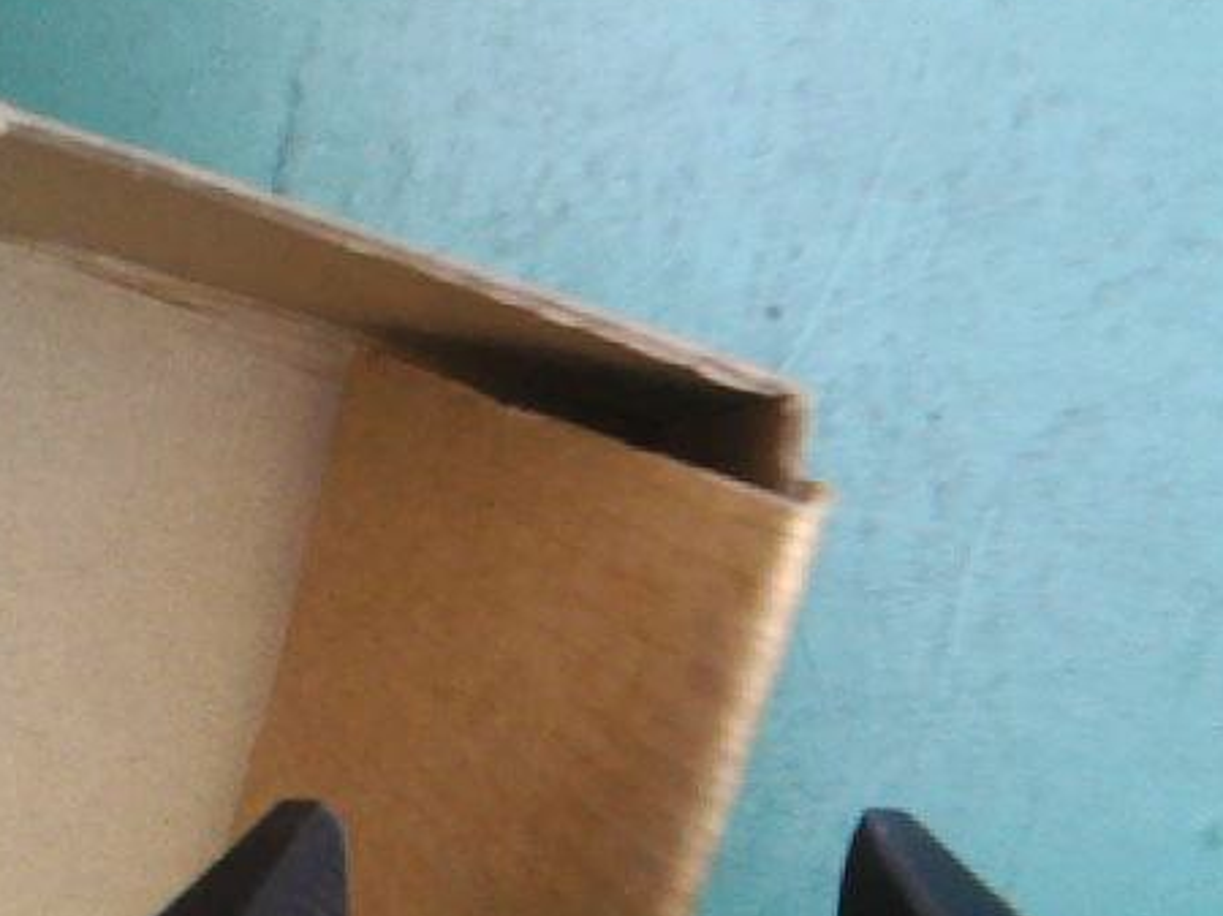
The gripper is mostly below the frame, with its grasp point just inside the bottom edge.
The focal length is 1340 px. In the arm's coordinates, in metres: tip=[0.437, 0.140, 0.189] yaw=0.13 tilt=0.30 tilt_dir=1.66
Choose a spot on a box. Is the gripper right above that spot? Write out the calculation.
Box: pixel (156, 504)
Going straight down, the gripper lands at: (592, 901)
Gap right in the picture ≈ -0.066 m
Gap up in the picture ≈ 0.033 m
Picture right, in the arm's axes = (cos(yaw), sin(yaw)) = (cos(0.13), sin(0.13)) = (0.992, 0.130)
Picture up, in the arm's axes = (-sin(yaw), cos(yaw)) = (-0.130, 0.992)
Move = gap right · picture right + gap up · picture up = -0.066 · (0.992, 0.130) + 0.033 · (-0.130, 0.992) = (-0.070, 0.024) m
New position = tip + move = (0.437, 0.140) + (-0.070, 0.024) = (0.367, 0.164) m
Distance to move = √((-0.070)² + 0.024²) = 0.074 m
Lined up (within 0.02 m)? 0.074 ≥ 0.02, so no
